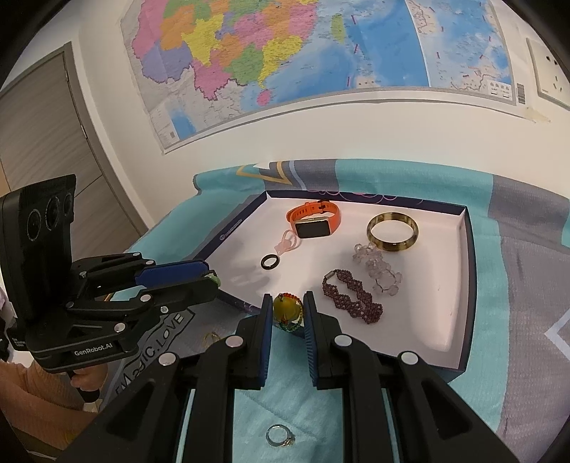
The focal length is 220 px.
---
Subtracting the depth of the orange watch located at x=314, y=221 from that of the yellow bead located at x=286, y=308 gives -13.1 cm.
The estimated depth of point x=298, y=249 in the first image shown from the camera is 26.3 cm.
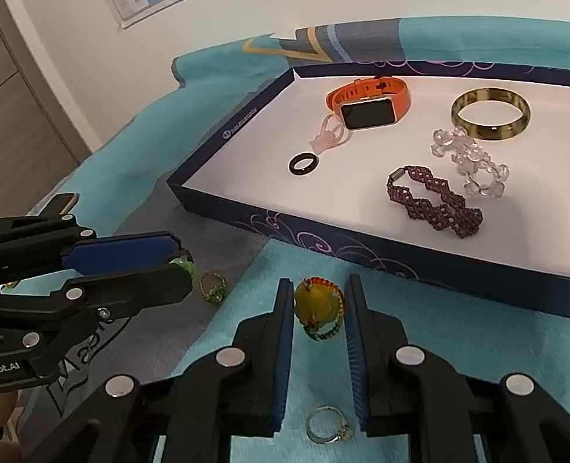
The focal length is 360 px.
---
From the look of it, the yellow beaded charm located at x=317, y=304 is 12.3 cm from the camera.
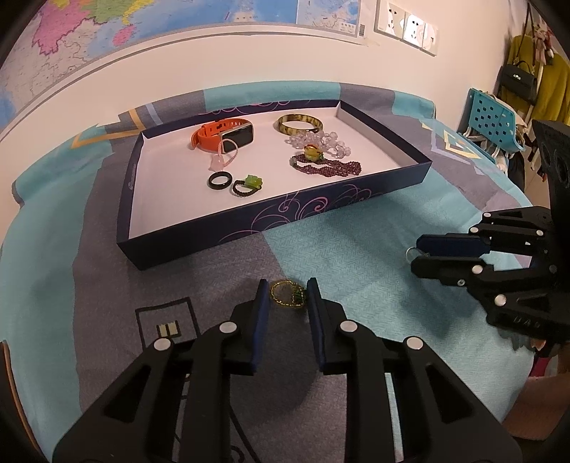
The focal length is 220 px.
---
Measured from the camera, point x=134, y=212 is 15.5 cm away.
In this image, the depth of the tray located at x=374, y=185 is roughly 17.8 cm.
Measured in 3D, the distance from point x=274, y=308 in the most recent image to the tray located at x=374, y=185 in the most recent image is 13.1 cm.
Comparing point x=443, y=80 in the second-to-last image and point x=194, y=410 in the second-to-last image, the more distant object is point x=443, y=80 in the second-to-last image.
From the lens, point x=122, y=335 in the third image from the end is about 8.1 cm away.
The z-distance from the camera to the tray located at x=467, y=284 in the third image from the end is 14.1 cm.
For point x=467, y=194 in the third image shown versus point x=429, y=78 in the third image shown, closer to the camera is point x=467, y=194 in the third image shown.
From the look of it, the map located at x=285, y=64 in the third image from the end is 26.2 cm from the camera.
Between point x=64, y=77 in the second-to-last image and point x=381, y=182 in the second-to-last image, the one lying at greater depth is point x=64, y=77 in the second-to-last image.
